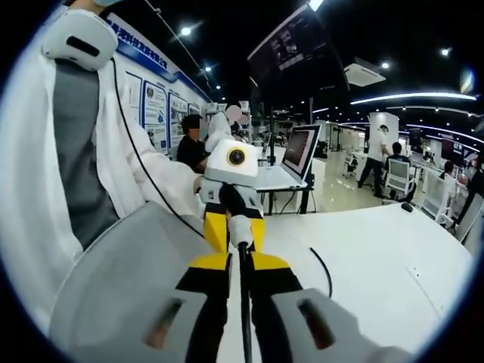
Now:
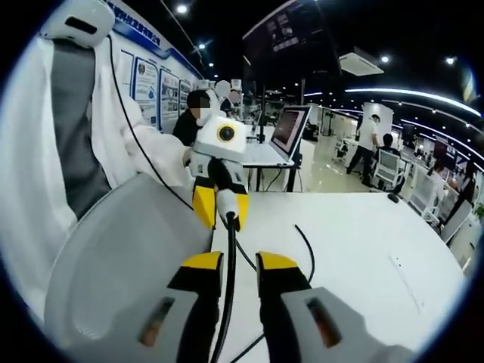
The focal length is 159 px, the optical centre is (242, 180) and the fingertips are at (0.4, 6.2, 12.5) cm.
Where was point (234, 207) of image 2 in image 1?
[248, 234]
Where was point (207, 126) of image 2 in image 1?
[217, 151]
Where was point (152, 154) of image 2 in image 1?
[161, 183]
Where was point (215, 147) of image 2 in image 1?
[226, 173]
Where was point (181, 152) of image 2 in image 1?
[191, 180]
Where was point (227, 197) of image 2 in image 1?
[240, 222]
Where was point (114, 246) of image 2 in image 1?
[122, 276]
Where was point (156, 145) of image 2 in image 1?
[165, 173]
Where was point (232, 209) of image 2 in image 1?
[245, 237]
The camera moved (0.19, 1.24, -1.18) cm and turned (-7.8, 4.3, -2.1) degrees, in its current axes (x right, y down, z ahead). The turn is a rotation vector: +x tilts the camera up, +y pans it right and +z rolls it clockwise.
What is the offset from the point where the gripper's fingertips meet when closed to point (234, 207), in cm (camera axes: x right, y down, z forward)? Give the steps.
Same point in image 1: (248, 234)
Lens distortion: too large to triangulate
Depth by eye ≈ 15.5 cm
Right of the camera = (x − centre x) × depth ÷ focal length = (234 − 242) × 15.5 ÷ 159 = -0.8 cm
Down from the camera = (y − centre y) × depth ÷ focal length = (207 − 180) × 15.5 ÷ 159 = 2.6 cm
Offset = (right, down, depth) − fingertips = (-0.8, 2.6, 15.5) − (0.4, 6.2, 12.5) = (-1.2, -3.6, 3.0) cm
Would closing now pinch that exact spot? no
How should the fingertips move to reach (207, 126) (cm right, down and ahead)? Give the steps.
Same point in image 1: (217, 151)
Lens distortion: small
Without the rotation = (217, 151) rotated by (7.8, -4.3, 2.1) degrees = (205, 126)
Disparity in x = 205 − 207 = -2 px, too small to triangulate
Depth by eye ≈ 21.3 cm
Right of the camera ≈ -4.9 cm
Down from the camera ≈ -7.7 cm
Offset = (right, down, depth) − fingertips = (-4.9, -7.7, 21.3) − (0.4, 6.2, 12.5) = (-5.3, -13.9, 8.8) cm
Would closing now pinch that exact spot? no
